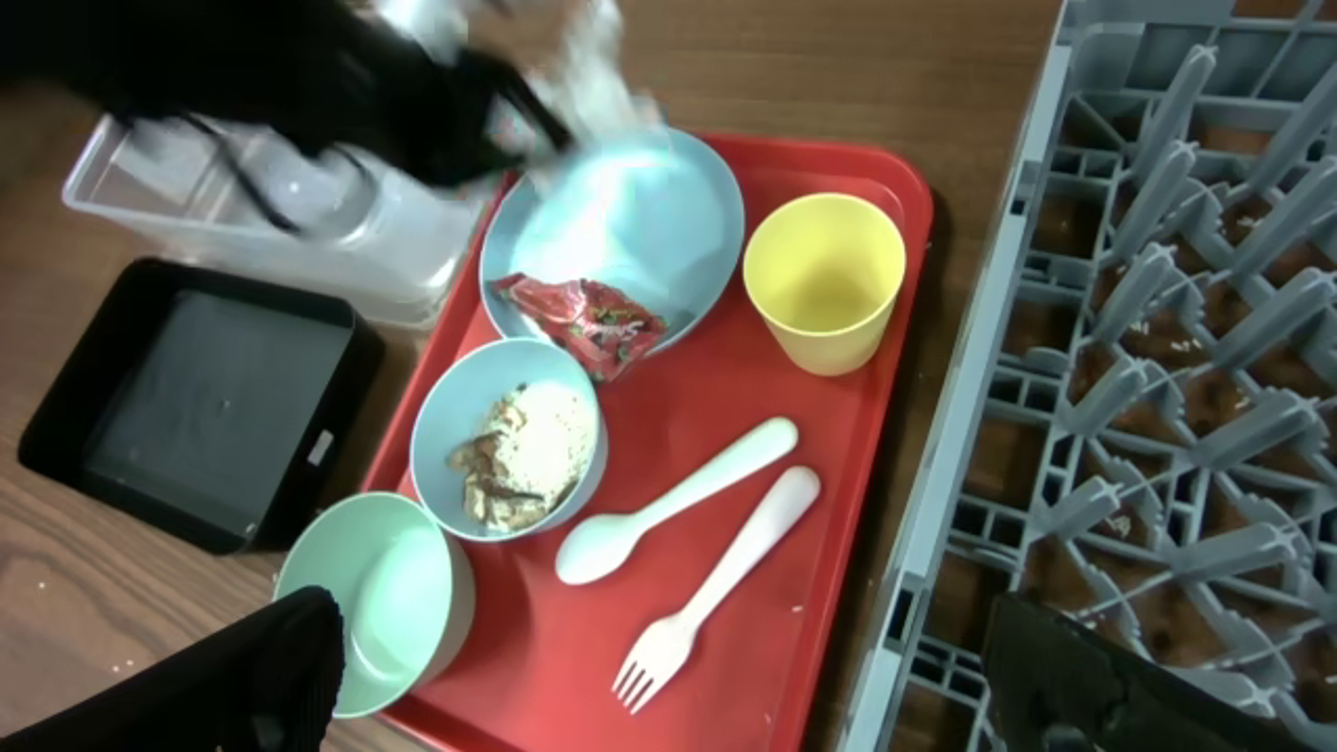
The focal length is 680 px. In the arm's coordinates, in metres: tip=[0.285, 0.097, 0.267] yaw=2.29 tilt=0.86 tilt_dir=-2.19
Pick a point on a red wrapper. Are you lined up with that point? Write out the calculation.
Red wrapper: at (596, 322)
Where the gripper would land if it went straight down: (802, 648)
Gap right in the picture: about -0.107 m
Gap up in the picture: about 0.181 m
Picture right, in the arm's axes = (cos(yaw), sin(yaw)) = (cos(2.29), sin(2.29)) = (-0.659, 0.752)
Picture up, in the arm's axes = (-sin(yaw), cos(yaw)) = (-0.752, -0.659)
Move = gap right * picture right + gap up * picture up = -0.107 * (-0.659, 0.752) + 0.181 * (-0.752, -0.659) = (-0.066, -0.200) m
Target = tip + move = (0.285, 0.097) + (-0.066, -0.200) = (0.219, -0.103) m
Distance to move = sqrt((-0.066)^2 + (-0.200)^2) = 0.211 m
Lined up (within 0.02 m)? 0.211 >= 0.02, so no
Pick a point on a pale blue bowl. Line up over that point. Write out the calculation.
Pale blue bowl: at (634, 222)
Where the gripper would land if it went straight down: (802, 648)
Gap right in the picture: about -0.095 m
Gap up in the picture: about 0.273 m
Picture right, in the arm's axes = (cos(yaw), sin(yaw)) = (cos(2.29), sin(2.29)) = (-0.659, 0.752)
Picture up, in the arm's axes = (-sin(yaw), cos(yaw)) = (-0.752, -0.659)
Move = gap right * picture right + gap up * picture up = -0.095 * (-0.659, 0.752) + 0.273 * (-0.752, -0.659) = (-0.143, -0.251) m
Target = tip + move = (0.285, 0.097) + (-0.143, -0.251) = (0.142, -0.154) m
Distance to move = sqrt((-0.143)^2 + (-0.251)^2) = 0.289 m
Already lined up (within 0.02 m)? 0.289 >= 0.02, so no
